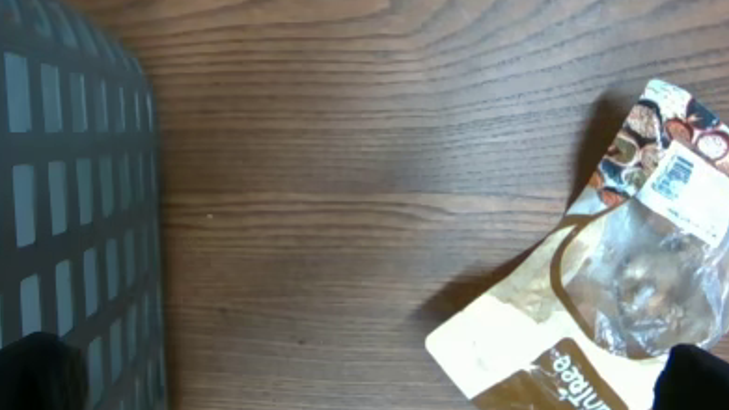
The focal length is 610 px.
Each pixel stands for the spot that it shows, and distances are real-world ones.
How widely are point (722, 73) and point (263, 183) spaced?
288 mm

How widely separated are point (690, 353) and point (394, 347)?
1.007 feet

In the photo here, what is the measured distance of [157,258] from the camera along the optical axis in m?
0.354

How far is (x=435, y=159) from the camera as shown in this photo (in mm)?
373

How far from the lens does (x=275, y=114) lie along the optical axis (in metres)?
0.374

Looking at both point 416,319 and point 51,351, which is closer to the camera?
point 51,351

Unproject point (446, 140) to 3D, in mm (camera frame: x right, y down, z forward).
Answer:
(50, -40, 371)

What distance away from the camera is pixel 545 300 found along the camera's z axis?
340mm

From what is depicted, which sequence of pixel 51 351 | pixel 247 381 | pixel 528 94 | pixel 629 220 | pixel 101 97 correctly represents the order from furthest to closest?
pixel 247 381 > pixel 528 94 > pixel 629 220 > pixel 101 97 > pixel 51 351

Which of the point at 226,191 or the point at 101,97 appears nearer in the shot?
the point at 101,97

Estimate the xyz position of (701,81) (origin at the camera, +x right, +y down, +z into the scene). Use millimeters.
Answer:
(205, -75, 360)

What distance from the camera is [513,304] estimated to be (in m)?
0.335

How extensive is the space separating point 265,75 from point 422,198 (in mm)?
123

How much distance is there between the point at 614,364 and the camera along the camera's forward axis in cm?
33.6

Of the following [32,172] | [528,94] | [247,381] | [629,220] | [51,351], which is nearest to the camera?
[51,351]

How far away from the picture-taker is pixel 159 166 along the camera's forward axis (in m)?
0.381

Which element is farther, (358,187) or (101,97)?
(358,187)

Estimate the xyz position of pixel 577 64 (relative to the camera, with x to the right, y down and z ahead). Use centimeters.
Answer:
(12.9, -8.6, 36.2)

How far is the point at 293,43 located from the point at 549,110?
0.531ft

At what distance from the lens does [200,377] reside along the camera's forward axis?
397 mm

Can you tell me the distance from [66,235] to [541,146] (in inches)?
10.52

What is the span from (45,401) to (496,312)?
0.893 feet

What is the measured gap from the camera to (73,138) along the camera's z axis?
22.9 cm
